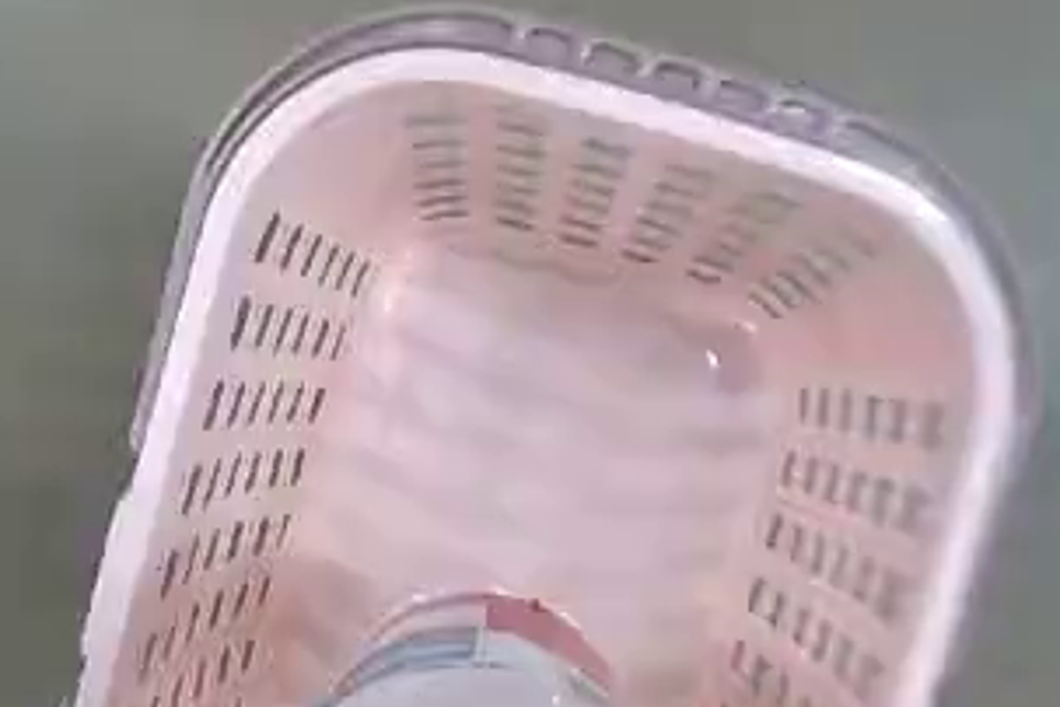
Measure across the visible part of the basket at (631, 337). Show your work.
True size ≈ 19.7 cm
Opposite edges: (126, 497), (928, 704)
Apparent size = √((928 - 126)² + (704 - 497)²) = 828 px
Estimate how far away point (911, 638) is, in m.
0.321
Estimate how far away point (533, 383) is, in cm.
47.8
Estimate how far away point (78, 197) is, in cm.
47.9
